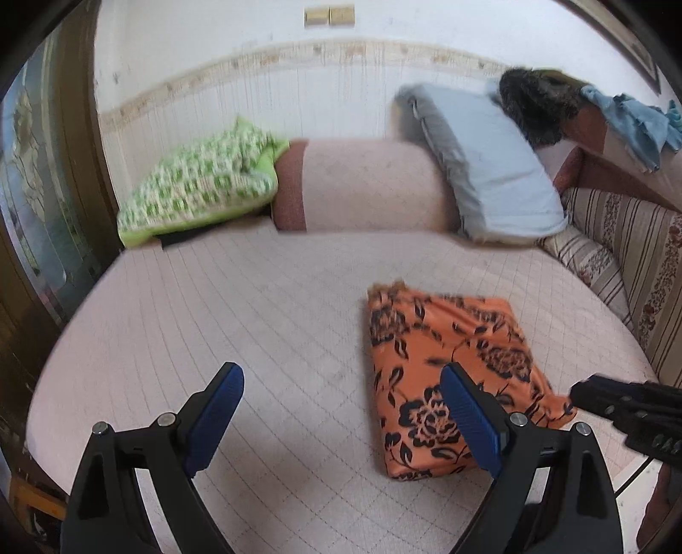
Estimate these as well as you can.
> What's the camera depth reading for the pale quilted bed at column 256, row 307?
A: 430 millimeters
B: 47 millimeters
C: 98 millimeters
D: 205 millimeters
A
> What's the camera depth reading for the green patterned blanket at column 200, row 179?
A: 495 millimeters
B: 866 millimeters
C: 1516 millimeters
A
> What's the camera depth reading for the spot at column 440, row 369?
A: 455 millimeters
B: 807 millimeters
C: 257 millimeters
D: 1431 millimeters
C
> What's the camera depth reading for the pink bolster at column 367, row 188?
A: 619 millimeters
B: 901 millimeters
A
> What's the camera depth reading for the light blue pillow at column 490, row 166?
A: 275 millimeters
B: 499 millimeters
C: 84 millimeters
D: 152 millimeters
B
> What's the camera depth reading for the spot at column 506, row 372?
A: 238 millimeters
B: 463 millimeters
A
> From the camera's point of view, which is nearer: the spot at column 338, row 381 or the spot at column 183, row 427?
A: the spot at column 183, row 427
B: the spot at column 338, row 381
A
> What's the distance from my viewpoint to the spot at column 254, row 330?
A: 215 millimeters
B: 388 millimeters
C: 120 millimeters
D: 66 millimeters
B
